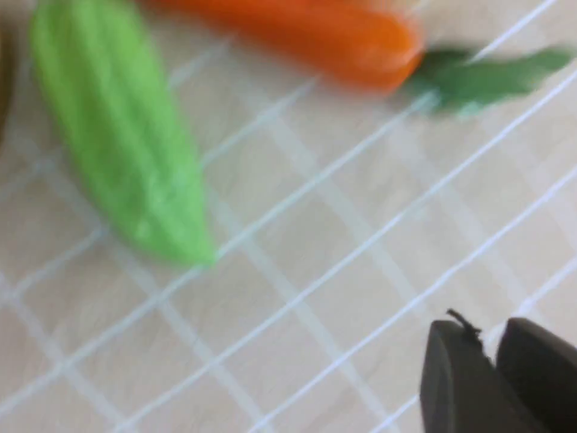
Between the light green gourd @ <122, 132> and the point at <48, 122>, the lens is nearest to the light green gourd @ <122, 132>.
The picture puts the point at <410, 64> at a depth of 246 millimetres.
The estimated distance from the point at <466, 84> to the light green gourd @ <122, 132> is 165 millimetres.
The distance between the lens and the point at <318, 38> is 236 millimetres.
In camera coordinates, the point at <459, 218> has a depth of 275 millimetres.
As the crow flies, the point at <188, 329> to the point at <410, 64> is 155 millimetres.
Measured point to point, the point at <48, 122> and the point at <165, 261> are 79 millimetres apart.
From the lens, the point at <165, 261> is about 243 millimetres away.
